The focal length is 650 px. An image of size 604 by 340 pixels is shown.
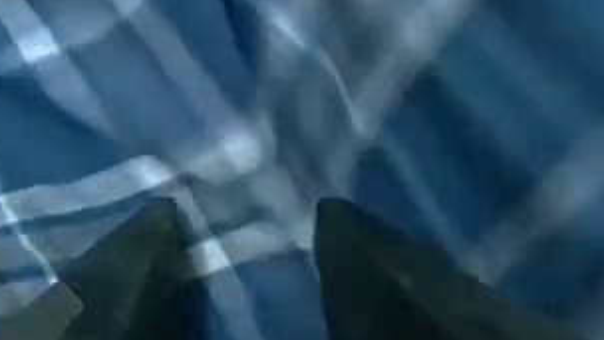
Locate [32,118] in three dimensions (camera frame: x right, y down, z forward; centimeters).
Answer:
(-5.0, -0.9, 11.2)

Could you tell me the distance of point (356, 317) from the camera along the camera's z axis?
9.0cm

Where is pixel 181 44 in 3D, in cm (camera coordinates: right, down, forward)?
(-2.2, -2.3, 11.7)

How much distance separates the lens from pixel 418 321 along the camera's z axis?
0.073m

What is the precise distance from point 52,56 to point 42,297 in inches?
2.44

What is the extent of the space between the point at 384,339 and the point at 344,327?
0.015 meters

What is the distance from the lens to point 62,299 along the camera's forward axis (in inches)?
2.62

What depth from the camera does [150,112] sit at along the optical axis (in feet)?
0.383

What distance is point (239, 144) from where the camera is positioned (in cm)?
11.9

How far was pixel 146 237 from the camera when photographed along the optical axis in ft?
0.277

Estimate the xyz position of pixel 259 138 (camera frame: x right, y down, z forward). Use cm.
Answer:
(-0.8, -0.6, 12.0)

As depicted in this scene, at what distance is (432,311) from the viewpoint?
0.235 feet

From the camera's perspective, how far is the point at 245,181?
11.9 centimetres

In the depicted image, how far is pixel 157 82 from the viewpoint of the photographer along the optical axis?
117 millimetres
